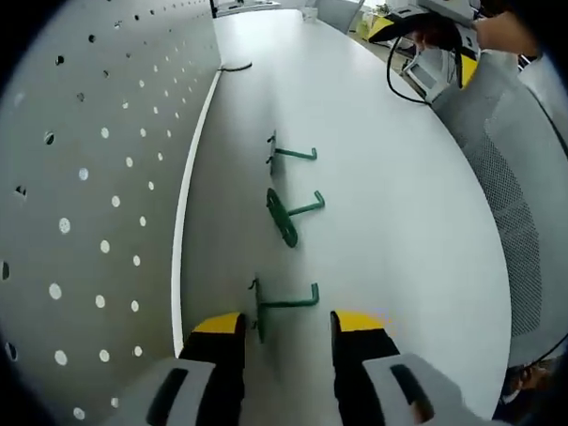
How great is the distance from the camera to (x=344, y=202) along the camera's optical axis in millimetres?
156

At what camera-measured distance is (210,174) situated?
0.172 metres

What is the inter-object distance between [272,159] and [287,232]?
0.072 m

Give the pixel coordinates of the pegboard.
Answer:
(76,180)

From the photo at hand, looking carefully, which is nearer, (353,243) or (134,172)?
(134,172)

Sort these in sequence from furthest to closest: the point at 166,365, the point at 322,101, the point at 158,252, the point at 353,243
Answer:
the point at 322,101
the point at 353,243
the point at 158,252
the point at 166,365

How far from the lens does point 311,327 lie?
116mm

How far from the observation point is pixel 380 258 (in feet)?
0.443

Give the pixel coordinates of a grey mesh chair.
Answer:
(510,180)

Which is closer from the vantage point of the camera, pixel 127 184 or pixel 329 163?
pixel 127 184

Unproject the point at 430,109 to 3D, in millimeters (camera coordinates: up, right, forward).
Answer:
(181, 248, 235)

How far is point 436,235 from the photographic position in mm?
141

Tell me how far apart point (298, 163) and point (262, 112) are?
9.2 cm

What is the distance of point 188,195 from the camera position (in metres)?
0.163

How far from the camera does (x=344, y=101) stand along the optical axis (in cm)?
22.2

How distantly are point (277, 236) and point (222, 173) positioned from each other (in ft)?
0.258

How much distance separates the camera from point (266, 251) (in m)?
0.140

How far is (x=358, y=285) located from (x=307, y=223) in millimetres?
59

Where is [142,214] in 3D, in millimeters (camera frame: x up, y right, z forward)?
(0, -86, 98)
